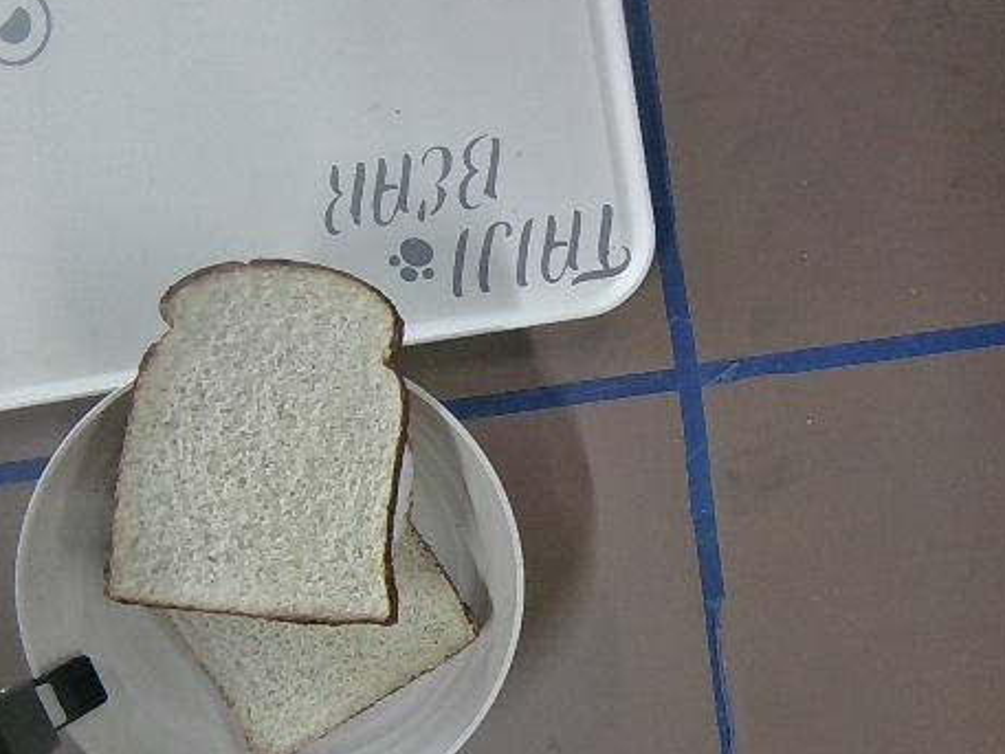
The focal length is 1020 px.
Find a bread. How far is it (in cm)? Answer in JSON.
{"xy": [264, 431], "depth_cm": 37.9}
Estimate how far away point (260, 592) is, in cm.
38.5
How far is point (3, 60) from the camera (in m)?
0.47
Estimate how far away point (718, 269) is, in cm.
45.1
